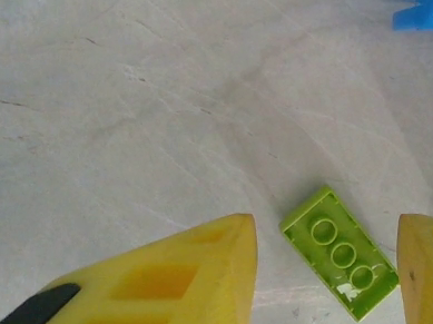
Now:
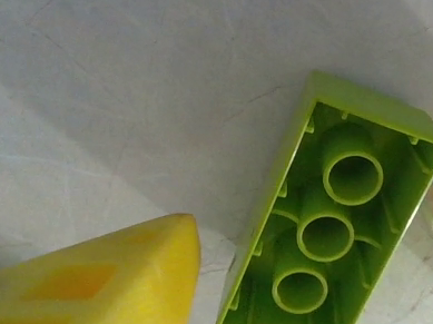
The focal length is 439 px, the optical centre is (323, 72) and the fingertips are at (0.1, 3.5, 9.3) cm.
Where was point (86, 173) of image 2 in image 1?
[400, 151]
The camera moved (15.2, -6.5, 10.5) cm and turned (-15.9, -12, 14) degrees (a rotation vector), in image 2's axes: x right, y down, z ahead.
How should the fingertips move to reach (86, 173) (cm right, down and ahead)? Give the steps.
Match in image 1: (400, 151)
Lens distortion: small
Without the rotation = (400, 151) rotated by (15.9, 12, -14) degrees = (502, -4)
Parallax in x = 502 - 86 = 416 px
Pixels from centre = 502 - 323 = 179 px
Depth = (focal length * move right - pixels from centre * move ahead) / parallax = (439 * 15.2 - 179 * 10.5) / 416 = (6672.8 - 1879.5) / 416 = 4793.3 / 416 = 11.5 cm
Right of the camera = (x - centre x) * depth / focal length = (86 - 323) * 11.5 / 439 = -6.2 cm
Down from the camera = (y - centre y) * depth / focal length = (173 - 72) * 11.5 / 439 = 2.6 cm
Offset = (right, down, depth) - fingertips = (-6.2, 2.6, 11.5) - (0.1, 3.5, 9.3) = (-6.3, -0.9, 2.2) cm
If I closed now, would that point be between the fingertips? no
